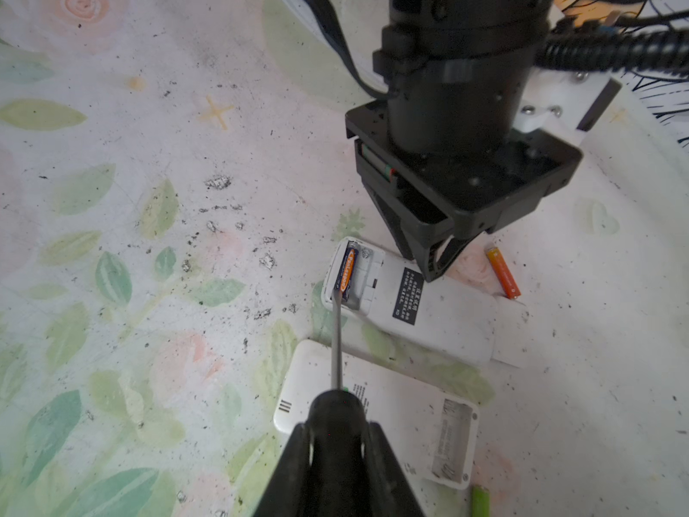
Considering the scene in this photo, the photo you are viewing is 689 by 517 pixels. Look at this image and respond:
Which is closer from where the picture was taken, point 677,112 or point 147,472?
point 147,472

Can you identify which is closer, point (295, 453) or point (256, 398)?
point (295, 453)

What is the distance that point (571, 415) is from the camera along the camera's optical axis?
0.759 feet

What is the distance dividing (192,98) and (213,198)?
0.282ft

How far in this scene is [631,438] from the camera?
237 mm

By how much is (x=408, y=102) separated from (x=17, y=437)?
0.27 m

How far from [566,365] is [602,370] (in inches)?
1.44

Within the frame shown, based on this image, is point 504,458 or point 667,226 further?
point 667,226

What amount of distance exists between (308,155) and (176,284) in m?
0.14

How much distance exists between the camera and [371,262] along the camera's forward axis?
0.22 m

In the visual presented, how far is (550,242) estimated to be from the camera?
0.906 feet

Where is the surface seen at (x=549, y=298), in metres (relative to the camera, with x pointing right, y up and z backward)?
(0.180, -0.034, -0.258)

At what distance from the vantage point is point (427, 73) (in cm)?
10.8

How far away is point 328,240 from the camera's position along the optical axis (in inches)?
9.02

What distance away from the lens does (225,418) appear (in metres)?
0.18

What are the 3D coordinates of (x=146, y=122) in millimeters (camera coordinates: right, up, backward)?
(-154, 98, -226)

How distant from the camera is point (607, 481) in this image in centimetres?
22.2

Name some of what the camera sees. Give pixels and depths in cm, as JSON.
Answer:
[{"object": "table", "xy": [110, 134], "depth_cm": 21.7}, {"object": "black battery", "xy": [346, 275], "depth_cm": 21.0}]
